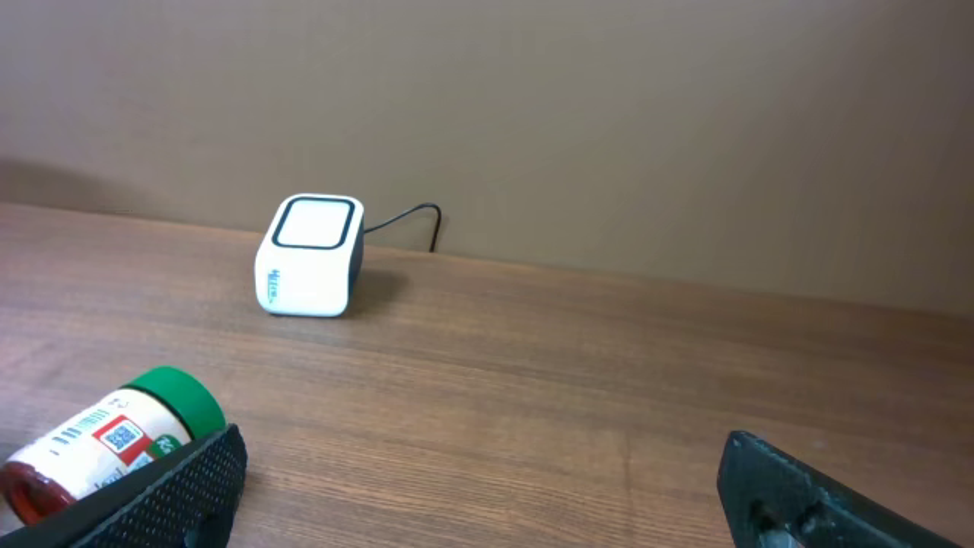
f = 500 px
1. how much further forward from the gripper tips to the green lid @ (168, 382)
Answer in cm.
The approach-axis offset between the TCP and the green lid @ (168, 382) is 16.1 cm.
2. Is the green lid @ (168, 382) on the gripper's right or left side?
To reach the green lid @ (168, 382), the hand has to go left.
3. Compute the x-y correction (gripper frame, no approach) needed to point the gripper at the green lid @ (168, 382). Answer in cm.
In the gripper's own frame, pointing the fingers straight at the green lid @ (168, 382) calls for a shift of 18.5 cm left and 10.7 cm down.
